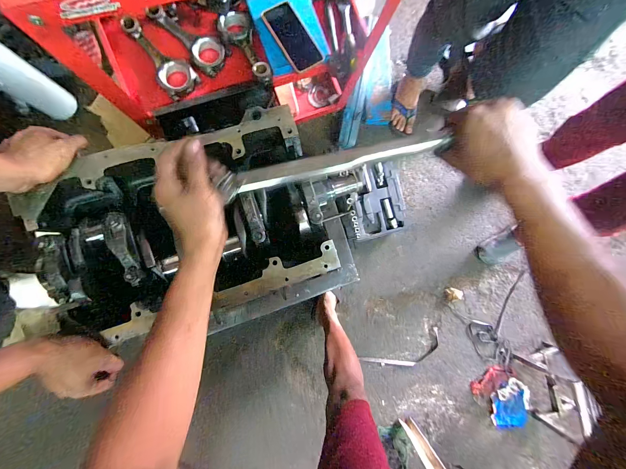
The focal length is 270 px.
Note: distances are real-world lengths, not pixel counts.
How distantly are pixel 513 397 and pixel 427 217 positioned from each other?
36.25 inches

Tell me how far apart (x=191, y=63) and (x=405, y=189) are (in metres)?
0.91

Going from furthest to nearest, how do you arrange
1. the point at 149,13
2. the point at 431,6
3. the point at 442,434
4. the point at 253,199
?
the point at 442,434 > the point at 431,6 > the point at 149,13 > the point at 253,199

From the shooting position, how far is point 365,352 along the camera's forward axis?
1116 mm

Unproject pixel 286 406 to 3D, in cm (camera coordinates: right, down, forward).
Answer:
(-10.9, 69.9, 108.3)

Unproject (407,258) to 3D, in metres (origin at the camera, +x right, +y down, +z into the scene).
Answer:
(0.403, 0.102, 1.132)

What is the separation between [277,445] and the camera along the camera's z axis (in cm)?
106.0

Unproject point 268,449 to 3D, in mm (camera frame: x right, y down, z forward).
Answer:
(-176, 857, 1056)

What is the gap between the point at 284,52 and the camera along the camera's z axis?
643mm

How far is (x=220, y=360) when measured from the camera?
1.07 metres

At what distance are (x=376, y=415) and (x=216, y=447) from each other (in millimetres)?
657

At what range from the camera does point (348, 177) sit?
0.50 m

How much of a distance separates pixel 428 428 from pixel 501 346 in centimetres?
49.8

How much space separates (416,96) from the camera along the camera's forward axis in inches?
42.30

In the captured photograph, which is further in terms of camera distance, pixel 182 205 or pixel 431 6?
pixel 431 6

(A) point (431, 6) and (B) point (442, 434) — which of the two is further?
(B) point (442, 434)

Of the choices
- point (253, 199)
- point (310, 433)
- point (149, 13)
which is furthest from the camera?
point (310, 433)

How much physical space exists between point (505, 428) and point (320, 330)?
977 mm

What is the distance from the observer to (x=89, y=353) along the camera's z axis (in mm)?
398

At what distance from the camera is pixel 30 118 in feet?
2.91

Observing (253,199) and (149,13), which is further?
(149,13)

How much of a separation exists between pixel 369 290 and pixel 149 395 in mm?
961

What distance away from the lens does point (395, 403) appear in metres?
1.15
